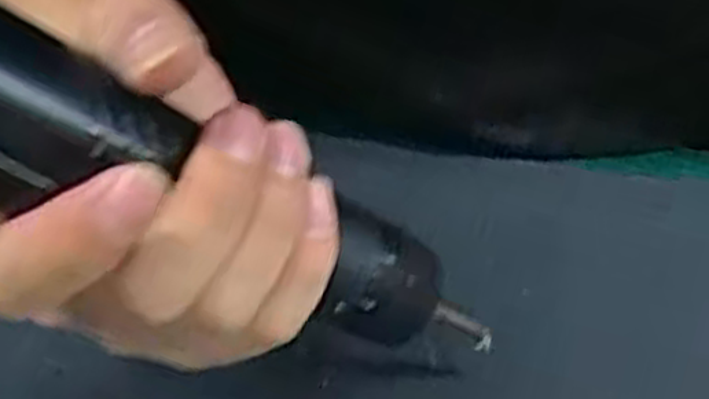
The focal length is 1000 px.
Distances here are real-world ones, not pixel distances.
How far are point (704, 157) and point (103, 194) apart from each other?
29.7 cm

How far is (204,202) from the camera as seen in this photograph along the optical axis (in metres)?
0.216

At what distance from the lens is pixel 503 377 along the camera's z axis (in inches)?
14.06

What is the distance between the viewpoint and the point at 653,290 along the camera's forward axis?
386 mm

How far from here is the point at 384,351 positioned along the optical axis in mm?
358

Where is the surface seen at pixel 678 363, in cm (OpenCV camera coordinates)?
(11.7, 6.0, 36.7)

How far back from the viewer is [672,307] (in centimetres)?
38.2

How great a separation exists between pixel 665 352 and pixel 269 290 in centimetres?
19.1

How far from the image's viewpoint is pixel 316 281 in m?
0.246

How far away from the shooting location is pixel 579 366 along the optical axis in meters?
0.364

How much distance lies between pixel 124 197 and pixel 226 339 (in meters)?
0.060

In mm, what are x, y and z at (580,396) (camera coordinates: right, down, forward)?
(80, 70, 356)

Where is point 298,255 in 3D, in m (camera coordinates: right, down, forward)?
(-0.014, 0.014, 0.240)

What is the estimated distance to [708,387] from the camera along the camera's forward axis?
36.1cm

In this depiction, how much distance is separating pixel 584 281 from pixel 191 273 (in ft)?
0.685

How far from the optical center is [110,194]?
0.643 feet
